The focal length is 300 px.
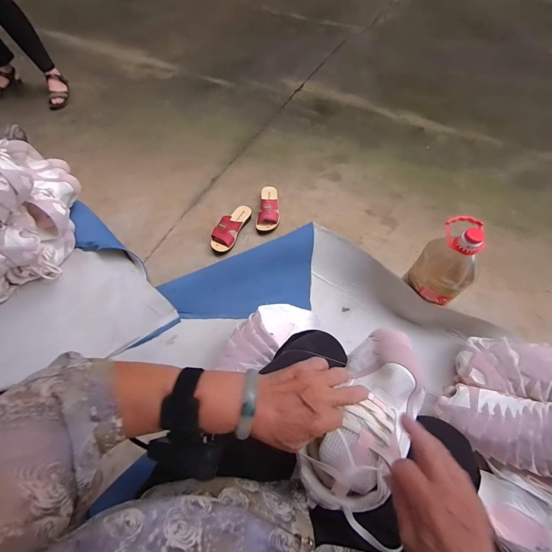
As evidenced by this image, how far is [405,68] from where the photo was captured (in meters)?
1.843

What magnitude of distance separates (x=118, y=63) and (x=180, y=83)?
41.9 centimetres

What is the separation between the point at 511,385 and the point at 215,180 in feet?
4.115

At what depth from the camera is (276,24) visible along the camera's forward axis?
208.5 centimetres

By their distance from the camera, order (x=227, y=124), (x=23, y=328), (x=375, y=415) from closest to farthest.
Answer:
(x=375, y=415), (x=23, y=328), (x=227, y=124)

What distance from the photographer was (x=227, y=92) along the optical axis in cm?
167.0

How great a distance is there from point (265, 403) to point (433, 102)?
214.8cm

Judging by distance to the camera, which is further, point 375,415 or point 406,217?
point 406,217

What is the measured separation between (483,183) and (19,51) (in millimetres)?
2526

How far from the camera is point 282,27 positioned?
6.824ft

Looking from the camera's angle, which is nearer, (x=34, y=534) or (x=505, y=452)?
(x=34, y=534)

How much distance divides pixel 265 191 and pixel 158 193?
467 millimetres

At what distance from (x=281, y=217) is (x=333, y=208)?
0.735ft

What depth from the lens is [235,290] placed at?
1.020 m

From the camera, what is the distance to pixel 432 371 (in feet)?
2.913

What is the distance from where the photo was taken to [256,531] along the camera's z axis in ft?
0.874

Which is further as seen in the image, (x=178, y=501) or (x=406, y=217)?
(x=406, y=217)

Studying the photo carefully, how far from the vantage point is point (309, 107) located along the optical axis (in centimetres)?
162.9

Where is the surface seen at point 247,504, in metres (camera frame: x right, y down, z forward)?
(-0.033, 0.263, 0.341)

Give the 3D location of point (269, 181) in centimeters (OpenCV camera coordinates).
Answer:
(-2.9, -40.3, 125.8)

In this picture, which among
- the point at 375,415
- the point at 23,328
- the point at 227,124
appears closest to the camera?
the point at 375,415

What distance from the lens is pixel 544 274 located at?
1.104 metres

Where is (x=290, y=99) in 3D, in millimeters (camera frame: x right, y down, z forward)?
(82, -998, 1675)
